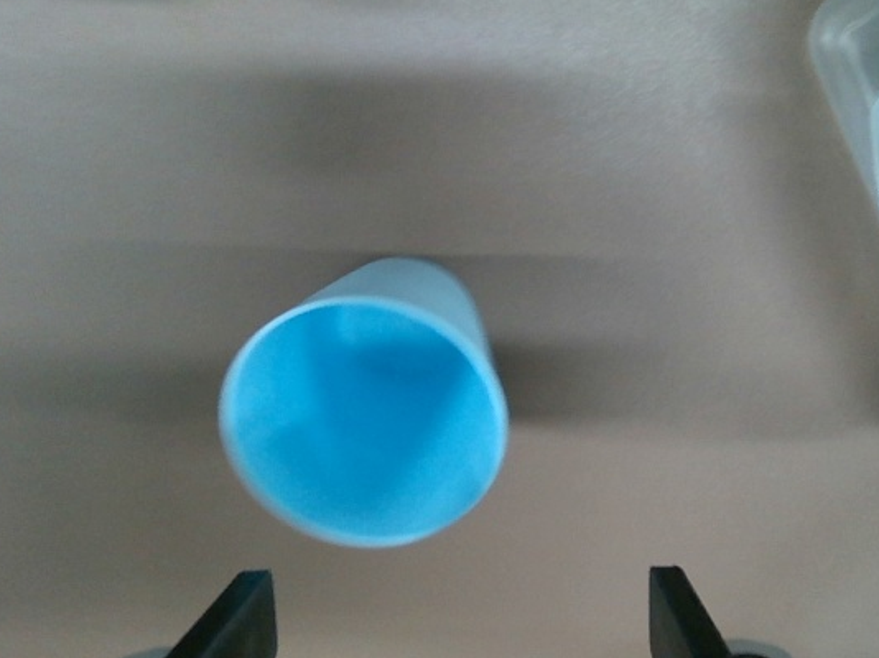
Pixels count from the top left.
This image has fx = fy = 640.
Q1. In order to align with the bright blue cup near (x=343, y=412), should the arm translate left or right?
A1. left

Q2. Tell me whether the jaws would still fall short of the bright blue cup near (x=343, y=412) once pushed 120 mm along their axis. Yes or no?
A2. no

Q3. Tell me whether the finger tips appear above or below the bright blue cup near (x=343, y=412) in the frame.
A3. below

